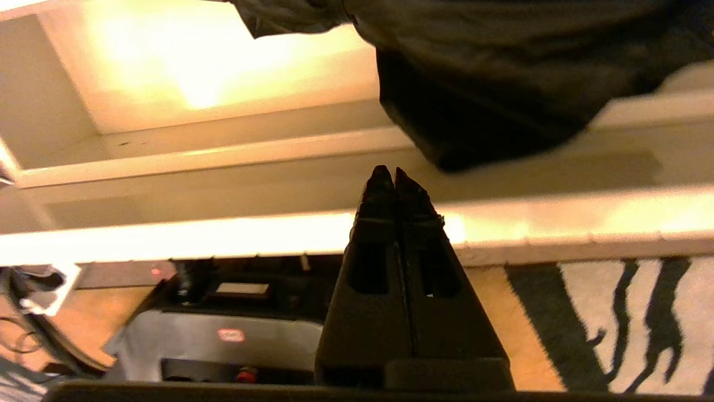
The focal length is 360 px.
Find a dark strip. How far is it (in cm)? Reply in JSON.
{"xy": [536, 280], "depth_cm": 62.1}
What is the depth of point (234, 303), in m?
0.446
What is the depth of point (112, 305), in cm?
78.2
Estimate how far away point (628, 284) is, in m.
0.593
